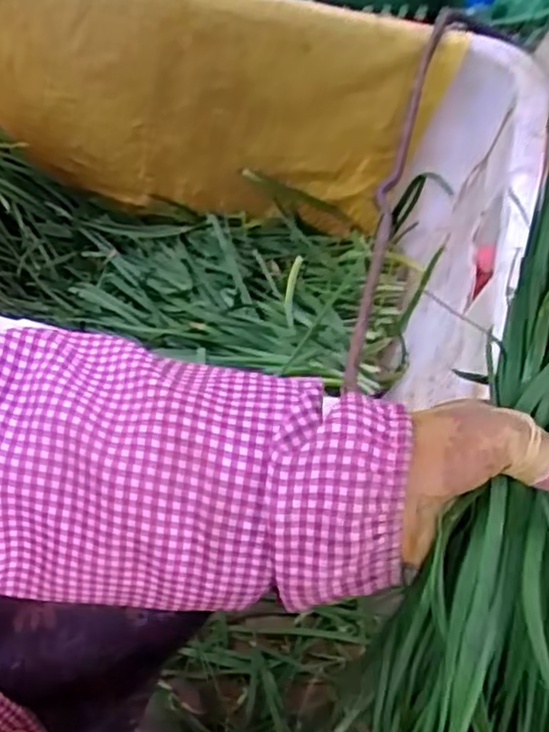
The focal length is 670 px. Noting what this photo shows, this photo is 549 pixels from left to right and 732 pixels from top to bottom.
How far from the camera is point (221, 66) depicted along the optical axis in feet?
2.477

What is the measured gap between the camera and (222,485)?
288 mm

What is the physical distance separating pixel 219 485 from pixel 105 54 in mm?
614

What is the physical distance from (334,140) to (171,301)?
240mm

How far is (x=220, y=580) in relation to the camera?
11.83 inches

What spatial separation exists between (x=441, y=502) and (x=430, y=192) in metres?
0.561

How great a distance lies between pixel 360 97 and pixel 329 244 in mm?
159

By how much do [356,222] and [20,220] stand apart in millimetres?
398

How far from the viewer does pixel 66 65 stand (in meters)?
0.762

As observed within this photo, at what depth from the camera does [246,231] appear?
2.844 ft

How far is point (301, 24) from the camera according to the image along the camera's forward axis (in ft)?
2.338

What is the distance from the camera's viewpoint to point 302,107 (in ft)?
2.569

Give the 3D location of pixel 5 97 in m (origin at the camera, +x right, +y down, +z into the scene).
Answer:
(-0.321, -0.309, 0.802)

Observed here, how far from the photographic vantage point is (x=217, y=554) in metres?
0.293

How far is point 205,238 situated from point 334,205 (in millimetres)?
152

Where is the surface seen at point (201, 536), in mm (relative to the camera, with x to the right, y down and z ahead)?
(-33, 77, 291)

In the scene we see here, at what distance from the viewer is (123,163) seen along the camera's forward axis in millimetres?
856

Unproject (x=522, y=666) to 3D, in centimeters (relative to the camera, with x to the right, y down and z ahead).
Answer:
(10.4, 13.3, 30.3)
